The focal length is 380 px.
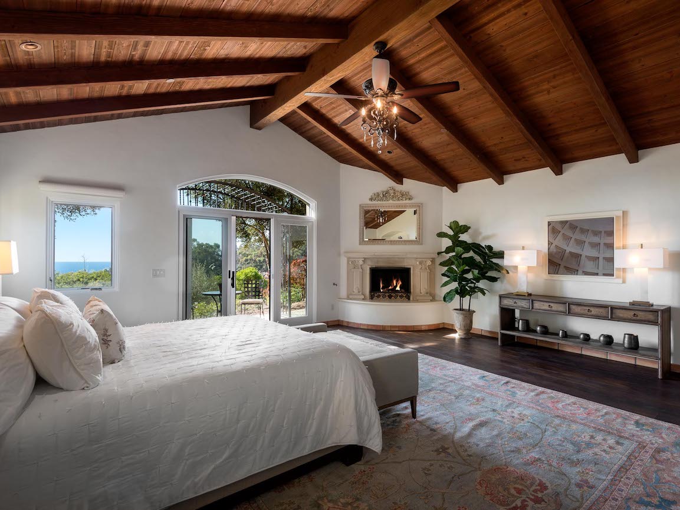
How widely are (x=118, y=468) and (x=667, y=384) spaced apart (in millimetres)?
4866

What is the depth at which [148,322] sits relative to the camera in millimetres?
5058

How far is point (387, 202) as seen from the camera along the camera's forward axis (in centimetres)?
690

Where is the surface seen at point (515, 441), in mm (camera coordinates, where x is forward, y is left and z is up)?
(2615, -1216, -1294)

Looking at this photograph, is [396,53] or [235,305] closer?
[396,53]

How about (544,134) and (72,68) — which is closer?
(72,68)

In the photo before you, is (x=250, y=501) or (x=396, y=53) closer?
(x=250, y=501)

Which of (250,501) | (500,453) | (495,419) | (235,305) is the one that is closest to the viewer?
(250,501)

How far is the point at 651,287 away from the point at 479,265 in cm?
205

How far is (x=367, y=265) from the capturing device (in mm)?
6984

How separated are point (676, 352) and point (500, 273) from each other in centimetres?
231

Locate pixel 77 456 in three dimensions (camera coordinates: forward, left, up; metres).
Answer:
(1.49, 1.05, -0.81)

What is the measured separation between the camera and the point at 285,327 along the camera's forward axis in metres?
3.16

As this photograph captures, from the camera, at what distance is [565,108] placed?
4361mm

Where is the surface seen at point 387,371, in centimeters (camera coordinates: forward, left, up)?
(280, -35, -87)

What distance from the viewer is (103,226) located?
4.78m

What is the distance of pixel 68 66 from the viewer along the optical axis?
129 inches

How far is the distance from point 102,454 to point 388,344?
4.21m

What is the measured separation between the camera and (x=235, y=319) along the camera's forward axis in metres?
3.54

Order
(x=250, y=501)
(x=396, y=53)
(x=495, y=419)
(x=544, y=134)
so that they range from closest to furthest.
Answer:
(x=250, y=501) → (x=495, y=419) → (x=396, y=53) → (x=544, y=134)

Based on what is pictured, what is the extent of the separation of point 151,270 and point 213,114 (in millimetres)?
2500

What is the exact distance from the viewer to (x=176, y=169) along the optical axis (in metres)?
5.30

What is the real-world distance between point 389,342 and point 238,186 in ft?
11.2
